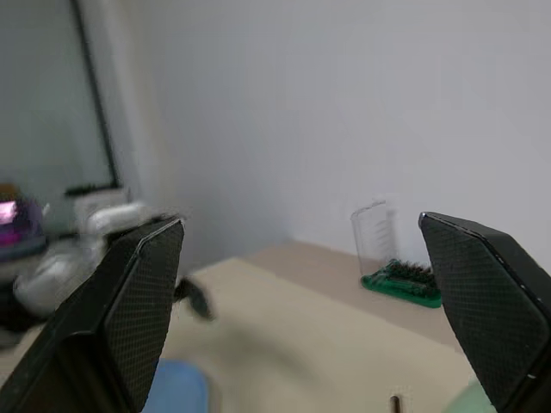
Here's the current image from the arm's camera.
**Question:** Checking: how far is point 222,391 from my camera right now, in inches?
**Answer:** 17.1 inches

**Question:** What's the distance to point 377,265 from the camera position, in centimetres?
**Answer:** 74.4 centimetres

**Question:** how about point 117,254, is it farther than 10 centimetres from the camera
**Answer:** no

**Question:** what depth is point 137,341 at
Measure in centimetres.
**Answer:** 6.7 centimetres

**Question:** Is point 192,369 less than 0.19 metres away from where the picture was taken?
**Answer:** no

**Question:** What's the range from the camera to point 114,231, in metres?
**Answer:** 0.303 metres

